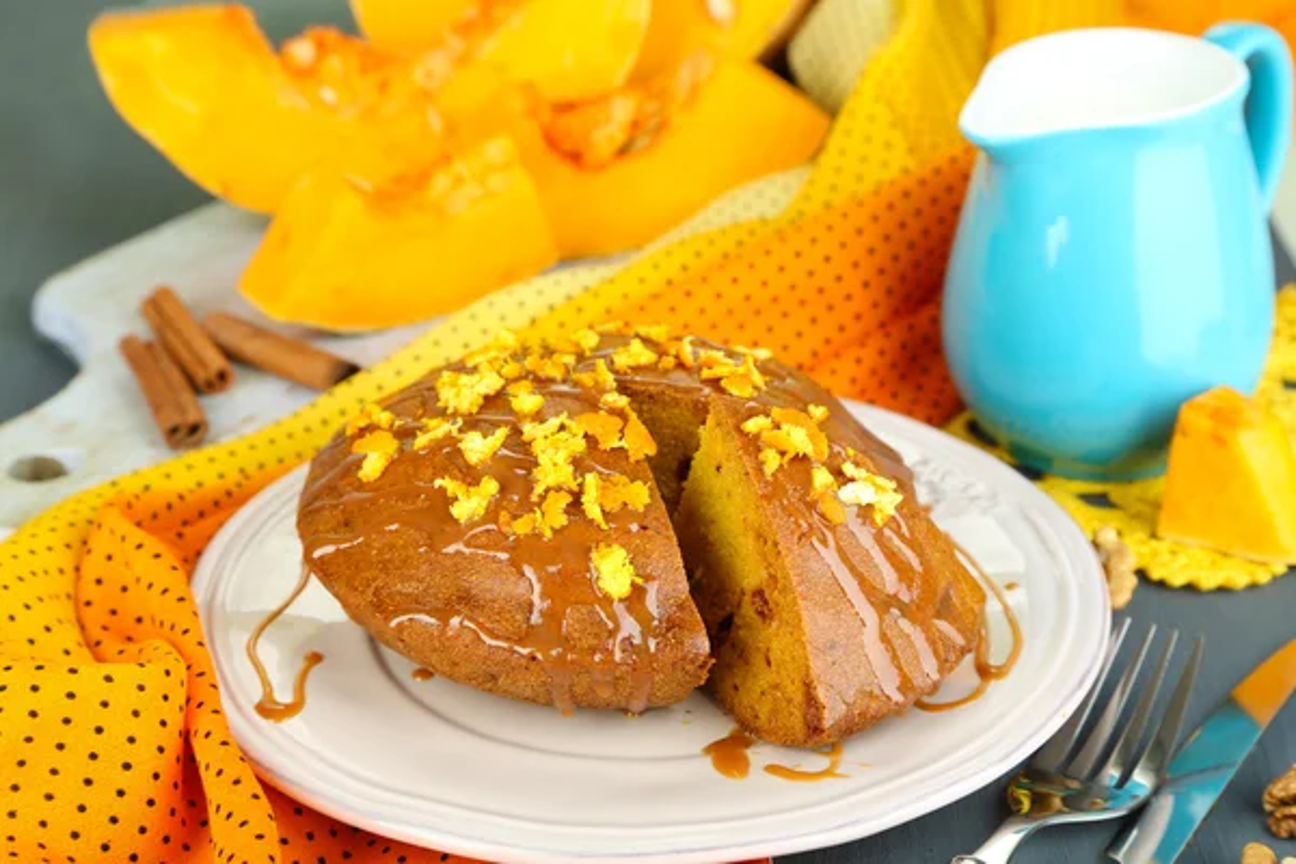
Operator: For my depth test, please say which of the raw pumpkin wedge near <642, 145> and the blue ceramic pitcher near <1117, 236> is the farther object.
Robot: The raw pumpkin wedge.
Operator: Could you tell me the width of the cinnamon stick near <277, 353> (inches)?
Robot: Roughly 0.5 in.
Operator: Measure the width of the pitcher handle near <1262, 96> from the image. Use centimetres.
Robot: Roughly 1.4 cm.
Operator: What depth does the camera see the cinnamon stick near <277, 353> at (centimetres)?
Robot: Roughly 77.9 cm.
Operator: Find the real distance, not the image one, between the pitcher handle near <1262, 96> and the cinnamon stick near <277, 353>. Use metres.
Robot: Roughly 0.329 m.
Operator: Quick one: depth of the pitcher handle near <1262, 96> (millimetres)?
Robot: Roughly 716 mm.
